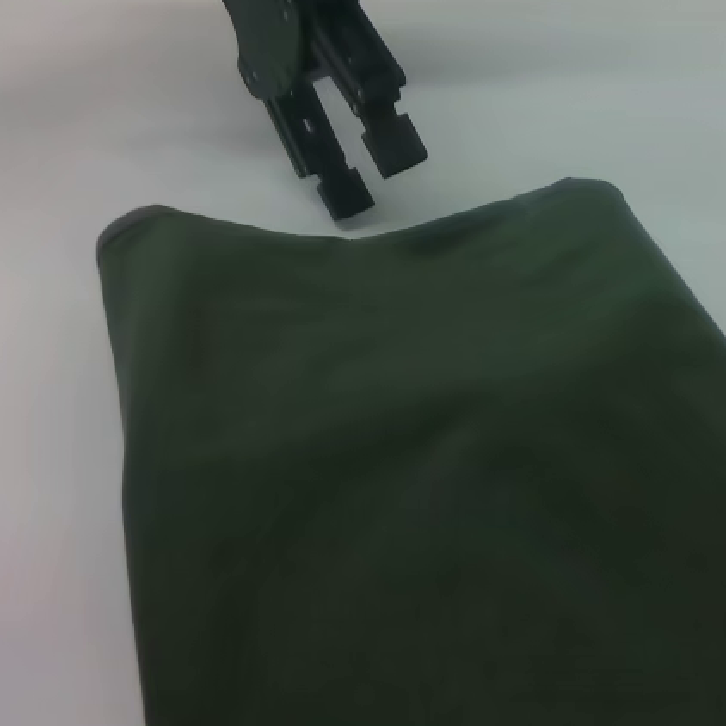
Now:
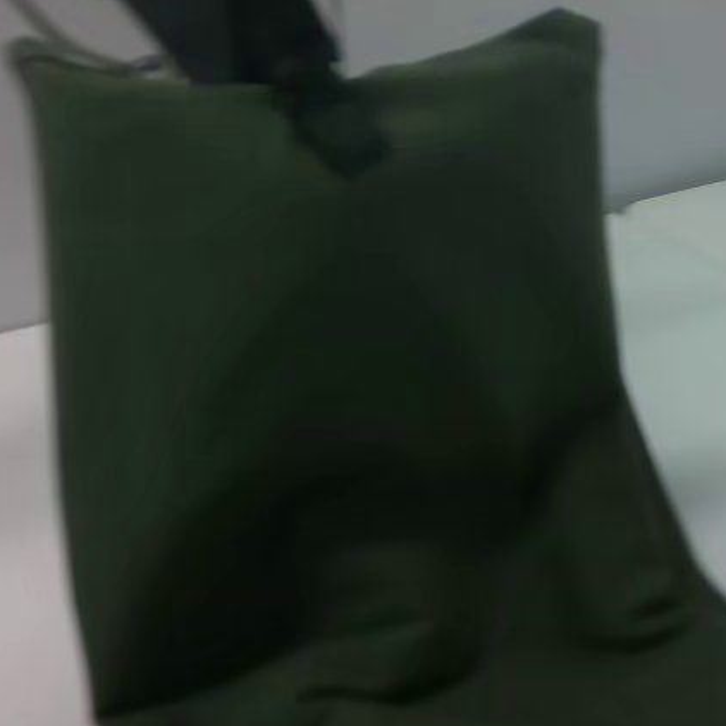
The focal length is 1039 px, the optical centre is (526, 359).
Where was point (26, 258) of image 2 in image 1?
out of view
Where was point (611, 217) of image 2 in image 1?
out of view
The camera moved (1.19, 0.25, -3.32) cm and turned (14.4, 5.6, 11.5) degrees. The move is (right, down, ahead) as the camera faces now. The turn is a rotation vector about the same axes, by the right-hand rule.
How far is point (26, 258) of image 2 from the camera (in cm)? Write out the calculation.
Match in image 1: out of view, so can't triangulate
Depth ≈ 72.0 cm
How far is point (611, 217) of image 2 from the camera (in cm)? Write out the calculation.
Match in image 1: out of view, so can't triangulate
Depth ≈ 85.5 cm
